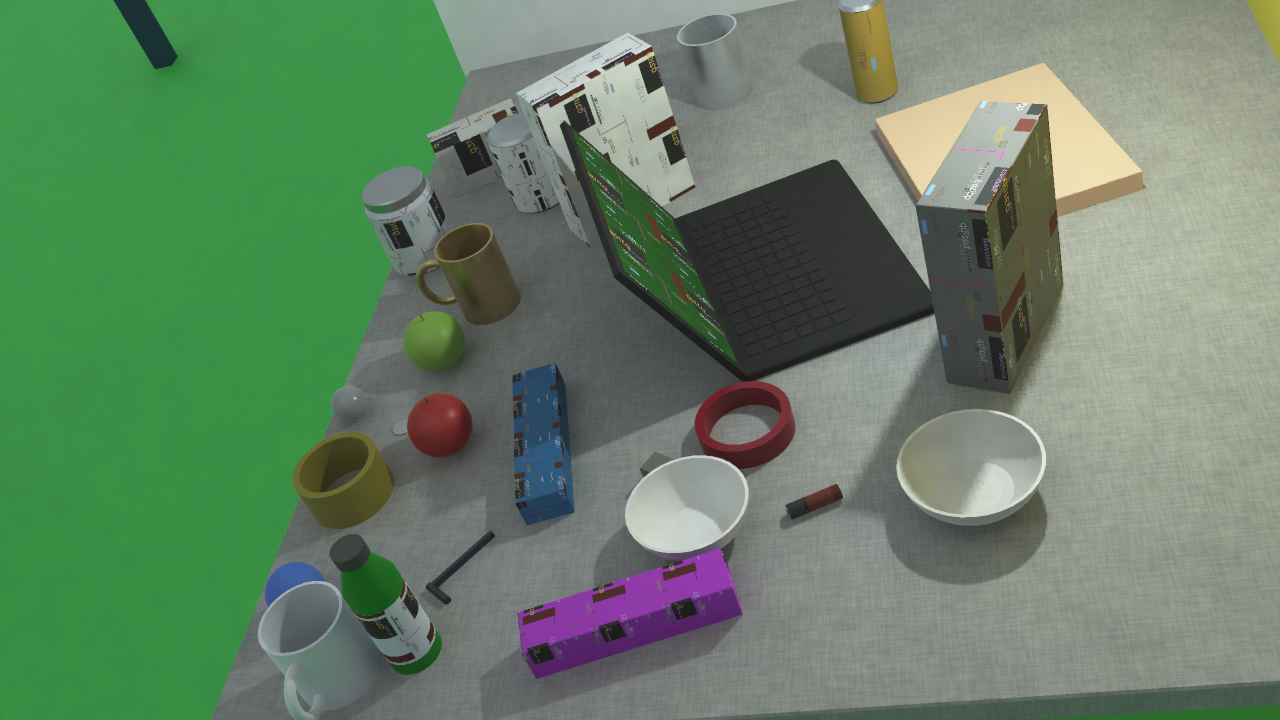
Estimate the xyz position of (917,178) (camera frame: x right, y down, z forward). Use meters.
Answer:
(0.309, -0.202, 1.407)

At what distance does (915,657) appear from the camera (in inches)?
38.84

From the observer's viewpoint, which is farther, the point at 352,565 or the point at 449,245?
the point at 449,245

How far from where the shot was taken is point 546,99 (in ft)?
4.64

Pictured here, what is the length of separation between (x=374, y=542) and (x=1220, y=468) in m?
0.78

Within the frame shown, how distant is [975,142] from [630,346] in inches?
17.34

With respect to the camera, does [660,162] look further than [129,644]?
No

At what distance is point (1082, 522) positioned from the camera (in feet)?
3.40

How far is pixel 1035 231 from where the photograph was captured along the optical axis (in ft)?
3.76

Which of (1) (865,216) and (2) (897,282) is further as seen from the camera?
(1) (865,216)

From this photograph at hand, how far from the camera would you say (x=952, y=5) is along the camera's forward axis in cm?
171.4

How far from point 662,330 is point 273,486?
1430mm

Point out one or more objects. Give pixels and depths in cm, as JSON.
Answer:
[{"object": "jar", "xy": [405, 217], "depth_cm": 153.2}, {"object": "can", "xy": [869, 49], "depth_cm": 153.5}]

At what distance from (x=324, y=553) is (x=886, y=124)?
80.7 centimetres

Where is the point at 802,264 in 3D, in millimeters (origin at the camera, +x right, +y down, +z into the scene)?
(176, -104, 1371)

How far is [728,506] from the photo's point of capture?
45.13 inches

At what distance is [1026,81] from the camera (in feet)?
4.88

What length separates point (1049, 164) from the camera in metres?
1.15
